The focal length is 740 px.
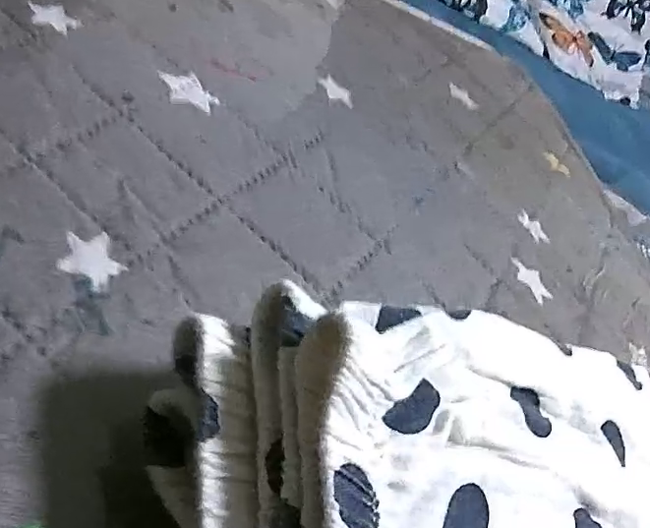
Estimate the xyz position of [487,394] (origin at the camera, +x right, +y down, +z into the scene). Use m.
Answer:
(0.049, 0.039, 0.216)

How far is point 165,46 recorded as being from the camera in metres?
0.335

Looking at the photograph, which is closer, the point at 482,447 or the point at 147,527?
the point at 147,527

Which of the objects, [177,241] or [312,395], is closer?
[312,395]

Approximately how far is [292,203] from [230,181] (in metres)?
0.028

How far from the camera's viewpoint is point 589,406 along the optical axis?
0.253 m

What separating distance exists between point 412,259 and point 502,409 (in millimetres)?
119

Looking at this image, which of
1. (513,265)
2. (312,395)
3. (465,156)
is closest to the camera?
(312,395)

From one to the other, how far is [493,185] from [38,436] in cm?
31.7

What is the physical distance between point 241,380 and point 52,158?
13.4 centimetres

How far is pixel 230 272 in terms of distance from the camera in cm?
25.8

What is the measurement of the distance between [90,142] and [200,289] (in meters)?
0.075

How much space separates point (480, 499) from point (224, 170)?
167 mm

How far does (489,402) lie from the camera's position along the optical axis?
0.215 meters

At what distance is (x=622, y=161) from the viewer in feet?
6.040

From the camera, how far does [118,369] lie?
206 millimetres

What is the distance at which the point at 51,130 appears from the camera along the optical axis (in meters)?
0.257

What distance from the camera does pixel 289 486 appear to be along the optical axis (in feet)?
0.472

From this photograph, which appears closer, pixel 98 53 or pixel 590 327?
pixel 98 53

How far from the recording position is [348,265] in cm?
29.7

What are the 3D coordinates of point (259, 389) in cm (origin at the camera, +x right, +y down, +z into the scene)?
(-1.5, 2.8, 16.0)

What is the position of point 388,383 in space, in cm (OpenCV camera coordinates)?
(1.6, 3.1, 18.6)

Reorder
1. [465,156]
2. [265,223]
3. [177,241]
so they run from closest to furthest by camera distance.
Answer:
[177,241] < [265,223] < [465,156]
